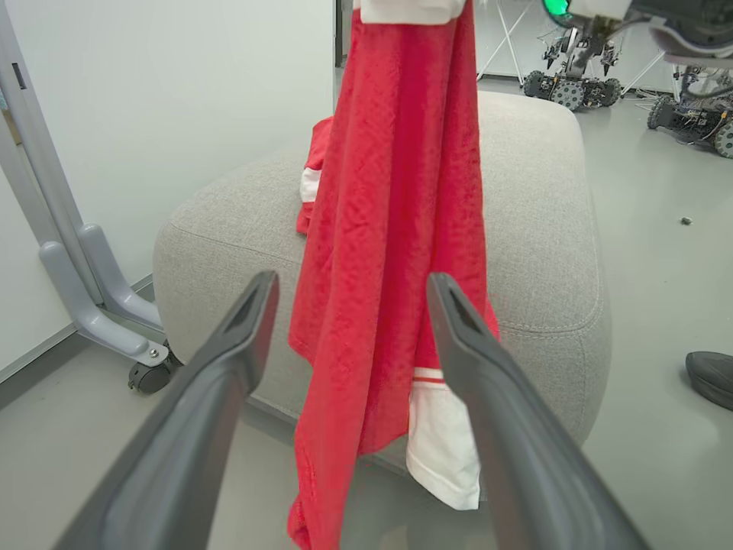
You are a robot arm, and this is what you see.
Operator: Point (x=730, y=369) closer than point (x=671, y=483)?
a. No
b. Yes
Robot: a
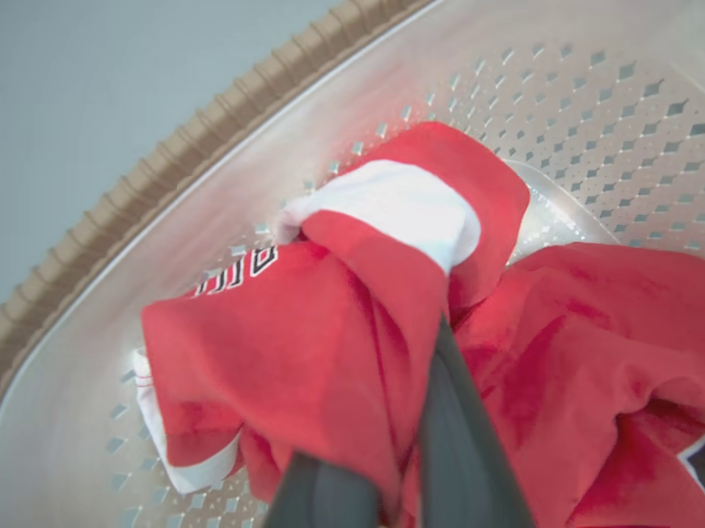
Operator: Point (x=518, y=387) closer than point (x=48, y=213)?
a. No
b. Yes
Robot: b
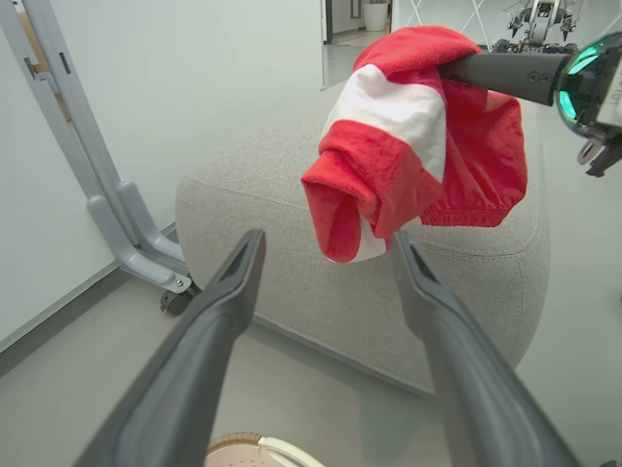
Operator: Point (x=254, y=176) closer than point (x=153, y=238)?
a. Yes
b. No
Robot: a
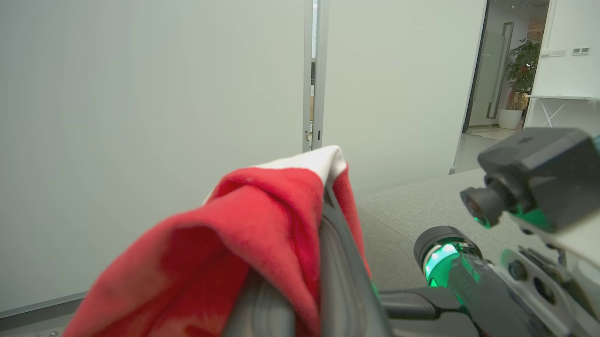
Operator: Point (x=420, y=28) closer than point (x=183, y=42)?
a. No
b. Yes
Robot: a
